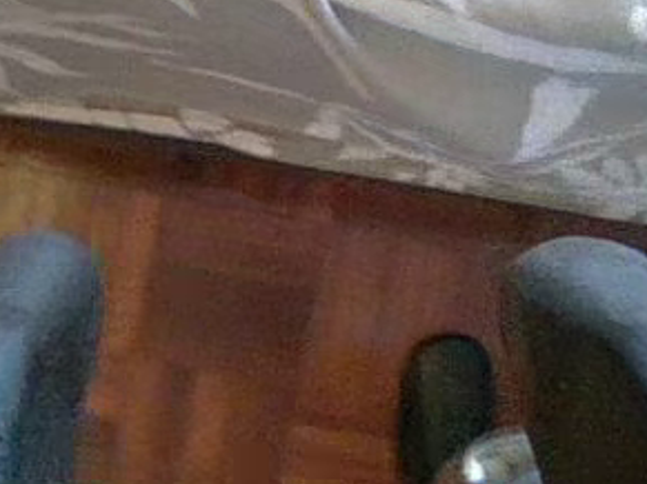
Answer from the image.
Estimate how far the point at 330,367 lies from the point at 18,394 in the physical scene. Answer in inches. About 24.4 inches apart.
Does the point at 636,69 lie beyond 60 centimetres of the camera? no
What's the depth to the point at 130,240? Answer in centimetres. It's roughly 66.9 centimetres from the lens.
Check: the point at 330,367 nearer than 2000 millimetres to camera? yes
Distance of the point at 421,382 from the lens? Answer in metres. About 0.655 metres.
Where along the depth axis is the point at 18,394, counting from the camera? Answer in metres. The depth is 0.067 metres.
